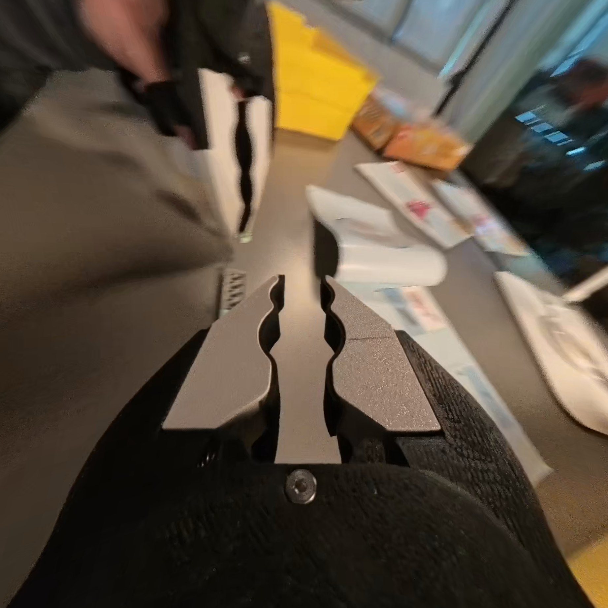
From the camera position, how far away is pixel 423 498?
0.160 ft

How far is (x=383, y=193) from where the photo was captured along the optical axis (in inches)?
16.05

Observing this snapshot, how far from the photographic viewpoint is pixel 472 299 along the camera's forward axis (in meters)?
0.330

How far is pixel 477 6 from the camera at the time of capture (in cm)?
247.4

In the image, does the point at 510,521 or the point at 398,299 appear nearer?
the point at 510,521

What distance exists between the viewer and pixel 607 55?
2.943 meters

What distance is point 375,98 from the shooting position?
0.503 m

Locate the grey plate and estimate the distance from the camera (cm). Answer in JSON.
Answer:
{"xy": [233, 291], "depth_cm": 19.8}

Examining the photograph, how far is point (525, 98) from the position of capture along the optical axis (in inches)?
111.87

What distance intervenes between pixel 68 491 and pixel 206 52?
0.228 meters

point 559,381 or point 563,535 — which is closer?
point 563,535

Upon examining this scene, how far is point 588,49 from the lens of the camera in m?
2.885

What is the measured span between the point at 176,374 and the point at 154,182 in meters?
0.223

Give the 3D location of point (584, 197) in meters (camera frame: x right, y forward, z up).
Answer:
(2.999, 2.836, 1.146)

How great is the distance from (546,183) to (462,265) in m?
4.032

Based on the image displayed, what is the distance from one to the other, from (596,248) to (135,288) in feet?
14.900

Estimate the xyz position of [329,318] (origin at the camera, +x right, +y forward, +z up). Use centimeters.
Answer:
(1.0, 10.5, -0.6)

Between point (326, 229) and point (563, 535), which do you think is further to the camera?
point (326, 229)
